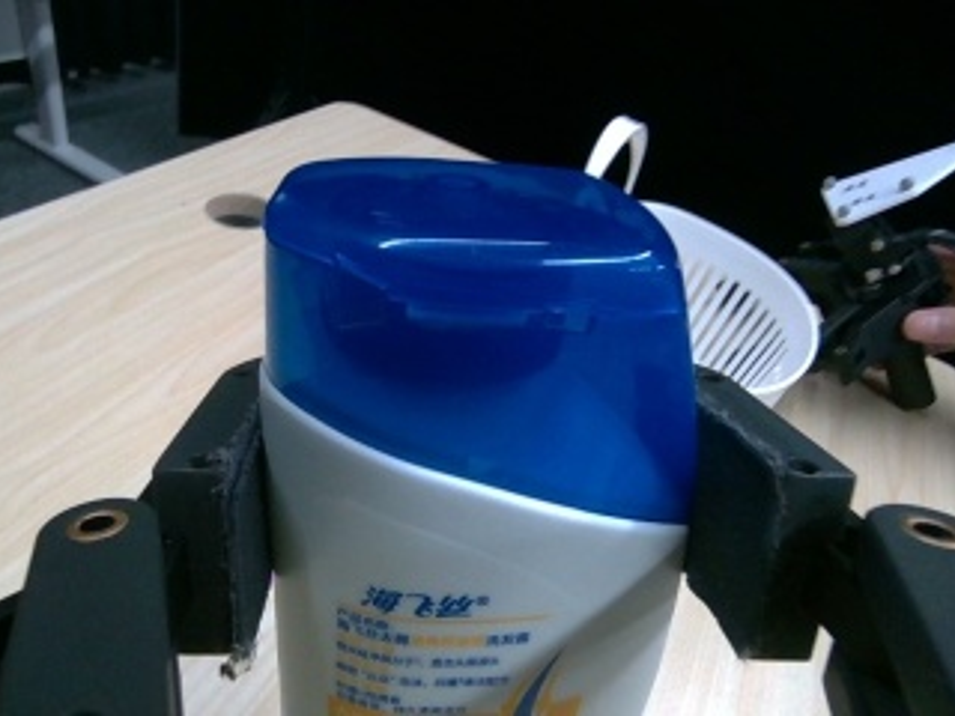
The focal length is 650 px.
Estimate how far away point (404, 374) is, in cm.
6.7
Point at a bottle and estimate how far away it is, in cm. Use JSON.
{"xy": [478, 419], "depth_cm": 6.8}
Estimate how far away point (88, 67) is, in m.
2.041
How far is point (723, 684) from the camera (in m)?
0.268
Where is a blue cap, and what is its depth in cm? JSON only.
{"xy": [478, 323], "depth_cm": 6.5}
